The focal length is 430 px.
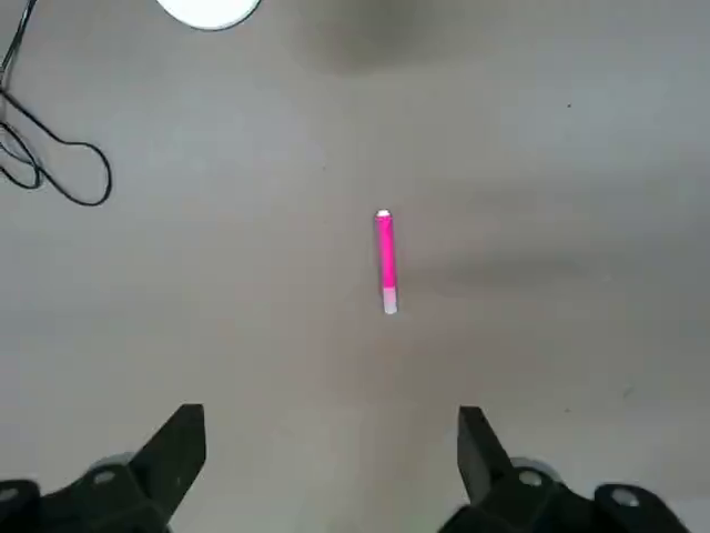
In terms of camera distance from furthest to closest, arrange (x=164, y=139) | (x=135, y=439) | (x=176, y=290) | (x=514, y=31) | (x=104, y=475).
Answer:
1. (x=135, y=439)
2. (x=176, y=290)
3. (x=164, y=139)
4. (x=514, y=31)
5. (x=104, y=475)

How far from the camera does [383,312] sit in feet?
1.863

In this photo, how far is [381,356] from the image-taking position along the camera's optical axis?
0.583m

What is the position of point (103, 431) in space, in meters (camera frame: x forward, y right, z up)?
(0.615, -0.365, -0.229)

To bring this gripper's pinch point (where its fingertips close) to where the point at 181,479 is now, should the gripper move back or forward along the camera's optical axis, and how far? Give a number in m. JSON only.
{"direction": "back", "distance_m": 0.032}

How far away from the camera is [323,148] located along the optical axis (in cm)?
52.1

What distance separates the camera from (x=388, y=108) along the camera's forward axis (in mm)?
509

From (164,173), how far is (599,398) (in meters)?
0.651

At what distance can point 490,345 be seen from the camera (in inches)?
22.76

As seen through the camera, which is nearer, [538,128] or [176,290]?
[538,128]

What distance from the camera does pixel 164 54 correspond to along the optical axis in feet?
1.633

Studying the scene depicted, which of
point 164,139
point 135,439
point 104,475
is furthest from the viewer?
point 135,439

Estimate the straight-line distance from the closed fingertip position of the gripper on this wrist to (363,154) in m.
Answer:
0.414

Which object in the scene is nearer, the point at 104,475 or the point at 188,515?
the point at 104,475

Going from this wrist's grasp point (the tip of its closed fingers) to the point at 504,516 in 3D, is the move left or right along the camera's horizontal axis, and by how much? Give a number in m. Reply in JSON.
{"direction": "right", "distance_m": 0.036}

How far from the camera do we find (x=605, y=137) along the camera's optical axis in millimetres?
514

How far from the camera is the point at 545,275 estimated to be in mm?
555

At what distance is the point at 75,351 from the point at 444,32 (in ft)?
2.053

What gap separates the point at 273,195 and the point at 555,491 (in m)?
0.488

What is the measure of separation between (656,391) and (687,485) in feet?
0.547

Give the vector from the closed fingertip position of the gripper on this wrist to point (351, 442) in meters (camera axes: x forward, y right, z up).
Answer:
(0.459, 0.000, -0.192)

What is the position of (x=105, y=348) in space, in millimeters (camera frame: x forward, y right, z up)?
(585, -343, -103)

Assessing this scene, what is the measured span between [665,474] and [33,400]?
0.915 meters

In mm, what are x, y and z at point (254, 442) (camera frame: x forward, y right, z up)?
(616, -147, -244)

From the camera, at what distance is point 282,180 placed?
530mm

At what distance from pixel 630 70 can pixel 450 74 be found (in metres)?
0.209

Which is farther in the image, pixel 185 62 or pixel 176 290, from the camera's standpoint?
pixel 176 290
